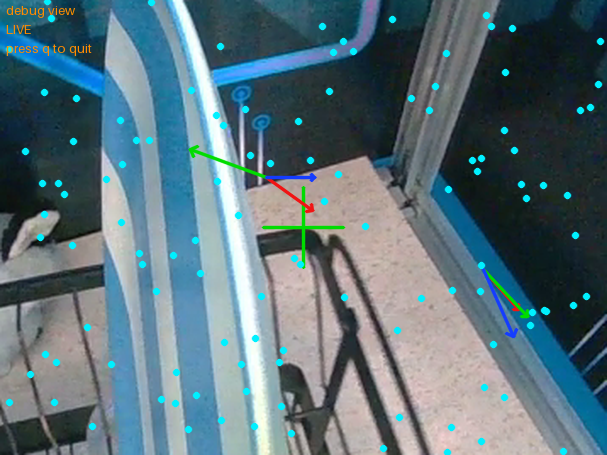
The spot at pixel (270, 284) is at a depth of 0.60 metres.
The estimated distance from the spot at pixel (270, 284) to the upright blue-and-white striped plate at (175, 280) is 0.45 metres.
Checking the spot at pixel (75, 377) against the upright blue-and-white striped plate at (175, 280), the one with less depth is the upright blue-and-white striped plate at (175, 280).
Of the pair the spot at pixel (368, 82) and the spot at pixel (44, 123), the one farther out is the spot at pixel (368, 82).
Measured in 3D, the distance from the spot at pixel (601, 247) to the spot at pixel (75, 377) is 0.43 metres.
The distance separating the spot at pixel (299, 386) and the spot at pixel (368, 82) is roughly 0.29 metres.
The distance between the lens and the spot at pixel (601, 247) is 0.52 metres.
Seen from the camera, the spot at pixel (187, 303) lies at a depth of 0.14 metres.
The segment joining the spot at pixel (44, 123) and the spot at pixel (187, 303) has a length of 0.42 metres.
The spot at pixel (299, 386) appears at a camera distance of 0.49 metres.
